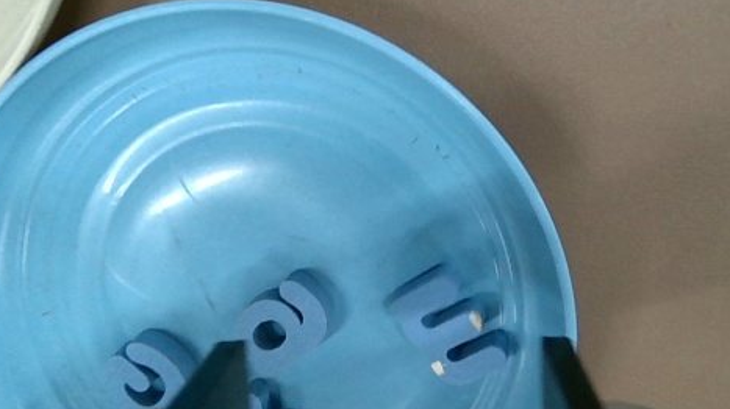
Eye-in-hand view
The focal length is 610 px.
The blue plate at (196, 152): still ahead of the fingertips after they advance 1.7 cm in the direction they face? yes
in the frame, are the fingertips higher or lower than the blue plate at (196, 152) lower
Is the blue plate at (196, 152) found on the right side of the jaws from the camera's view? no
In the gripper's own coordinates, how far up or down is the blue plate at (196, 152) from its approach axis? up 5.2 cm
